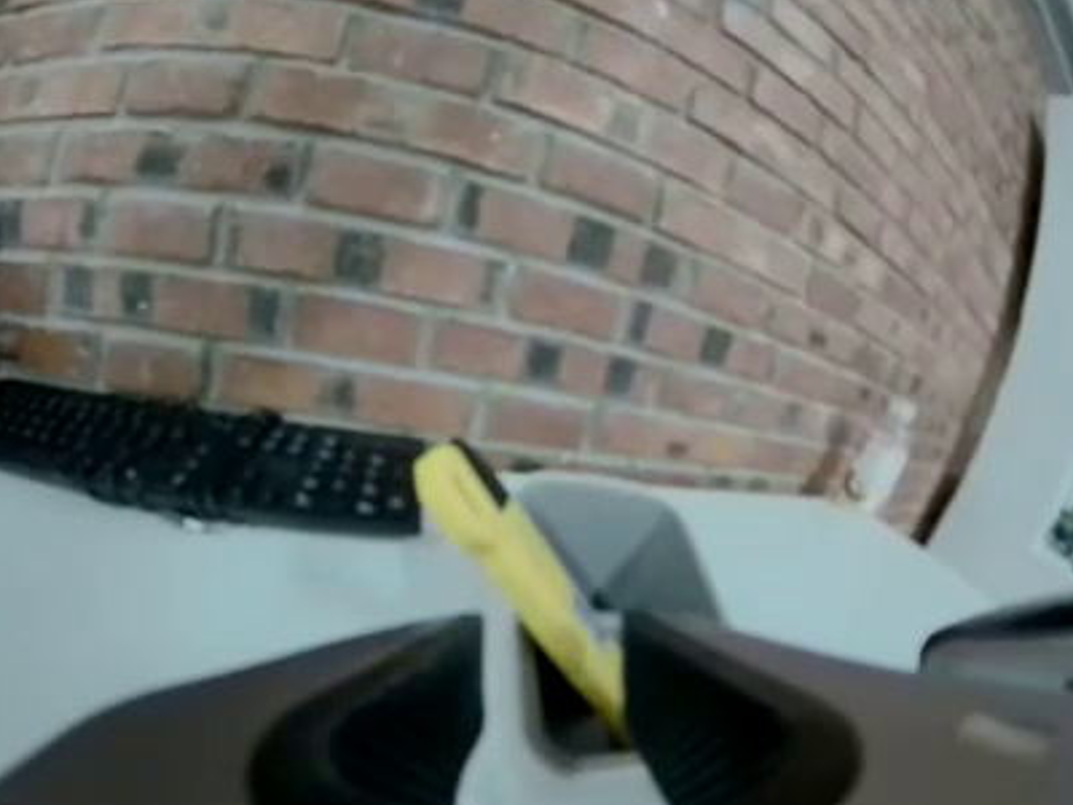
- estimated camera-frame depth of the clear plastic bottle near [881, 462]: 481 mm
